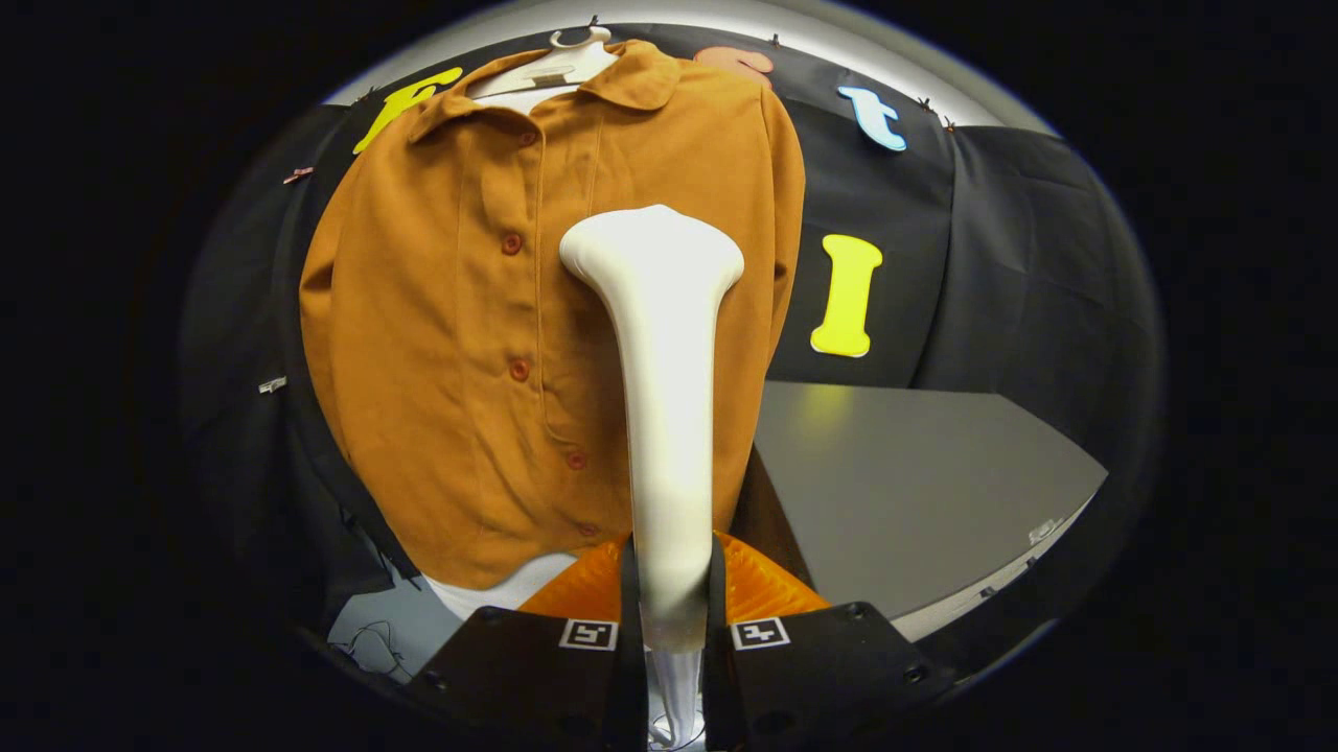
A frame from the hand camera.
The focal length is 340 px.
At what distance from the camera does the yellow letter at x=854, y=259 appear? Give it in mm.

662 mm

